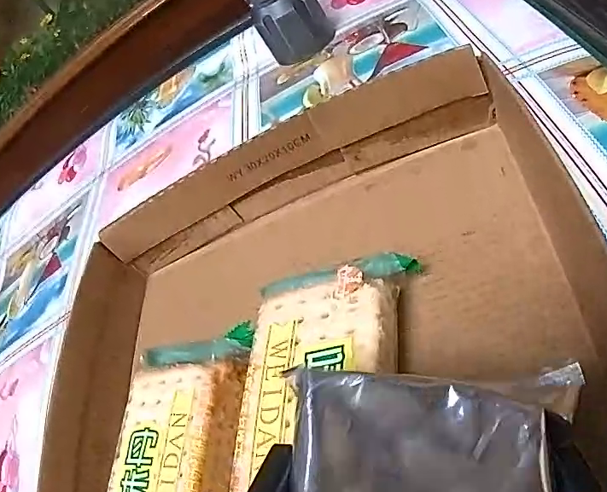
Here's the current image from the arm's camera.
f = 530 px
Q: Give the 3D distance separating the spot at (359, 65) and the spot at (426, 400).
A: Just about 0.254 m.
Q: Give the 3D distance separating the spot at (26, 124) and the spot at (196, 352).
A: Just about 1.176 m.
Q: Give the 3D distance separating the spot at (310, 239) and the spot at (450, 160).
A: Just about 0.068 m.
Q: Would the spot at (196, 352) be more than 0.24 m from the camera in this shot? Yes or no?
A: No
